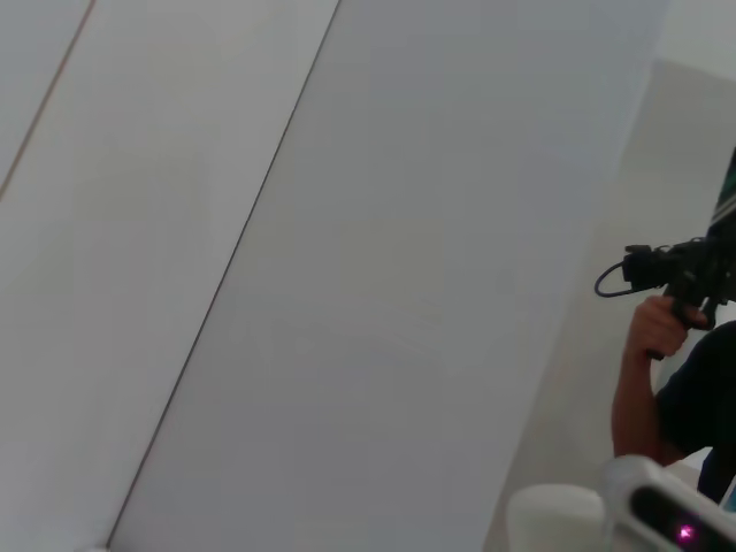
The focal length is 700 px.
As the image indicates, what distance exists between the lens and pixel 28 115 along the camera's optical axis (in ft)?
1.439

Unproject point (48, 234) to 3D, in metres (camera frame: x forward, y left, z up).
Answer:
(0.497, 0.219, 0.032)

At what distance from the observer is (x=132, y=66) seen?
1.701 feet

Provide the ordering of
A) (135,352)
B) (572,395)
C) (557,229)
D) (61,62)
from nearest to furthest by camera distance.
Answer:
(61,62)
(135,352)
(557,229)
(572,395)

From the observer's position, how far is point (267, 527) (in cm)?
75.3

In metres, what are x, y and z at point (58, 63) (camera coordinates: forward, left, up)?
(0.447, 0.191, 0.137)

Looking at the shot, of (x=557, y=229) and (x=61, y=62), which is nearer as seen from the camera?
(x=61, y=62)

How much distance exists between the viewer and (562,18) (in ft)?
2.705

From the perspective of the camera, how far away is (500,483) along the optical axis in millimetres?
744

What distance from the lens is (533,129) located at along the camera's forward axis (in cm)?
80.4

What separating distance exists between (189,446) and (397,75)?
1.602 ft

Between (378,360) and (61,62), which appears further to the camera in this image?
(378,360)

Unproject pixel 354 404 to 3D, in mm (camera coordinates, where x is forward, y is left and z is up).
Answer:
(768, 6, -136)

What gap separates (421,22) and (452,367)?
409 mm

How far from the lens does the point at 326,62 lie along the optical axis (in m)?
0.838

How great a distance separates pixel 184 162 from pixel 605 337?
1.192 m

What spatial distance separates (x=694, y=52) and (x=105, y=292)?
158.8cm

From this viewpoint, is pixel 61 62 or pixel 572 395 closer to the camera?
pixel 61 62

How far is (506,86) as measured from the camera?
2.674 ft

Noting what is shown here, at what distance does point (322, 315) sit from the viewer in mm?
788

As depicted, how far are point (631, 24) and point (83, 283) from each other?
0.664 metres

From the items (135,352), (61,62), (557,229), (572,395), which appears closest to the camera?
(61,62)

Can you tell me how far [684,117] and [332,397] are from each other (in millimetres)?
1292
